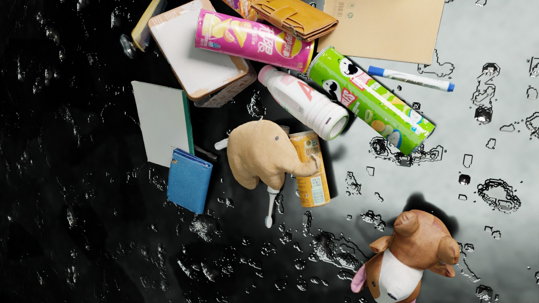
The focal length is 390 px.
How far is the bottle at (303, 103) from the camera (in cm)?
73.6
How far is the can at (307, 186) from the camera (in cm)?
75.2
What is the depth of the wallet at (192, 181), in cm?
88.9
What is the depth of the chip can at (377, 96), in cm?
68.1
